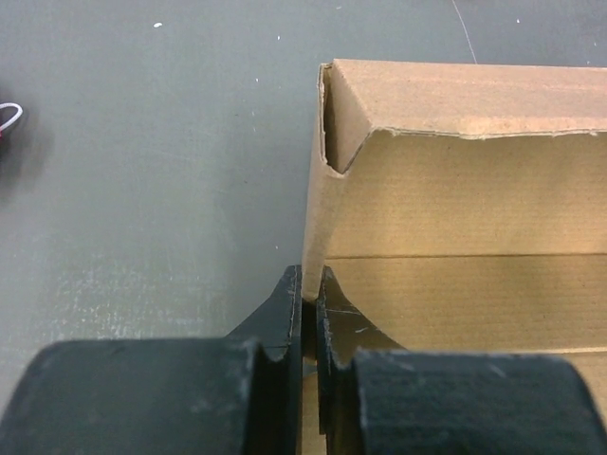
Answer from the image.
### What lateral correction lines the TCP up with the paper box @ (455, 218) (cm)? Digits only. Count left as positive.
-6.2

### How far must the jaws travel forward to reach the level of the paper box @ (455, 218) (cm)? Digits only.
2.4

